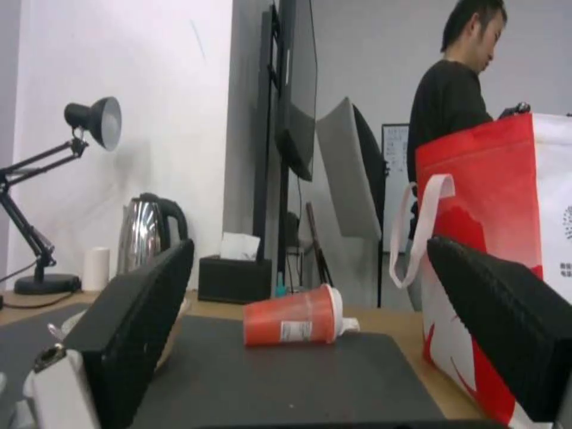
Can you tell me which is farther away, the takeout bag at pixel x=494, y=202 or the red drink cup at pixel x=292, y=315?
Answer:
red drink cup
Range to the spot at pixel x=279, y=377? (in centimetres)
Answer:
45.0
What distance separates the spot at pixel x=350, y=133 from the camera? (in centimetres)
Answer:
178.7
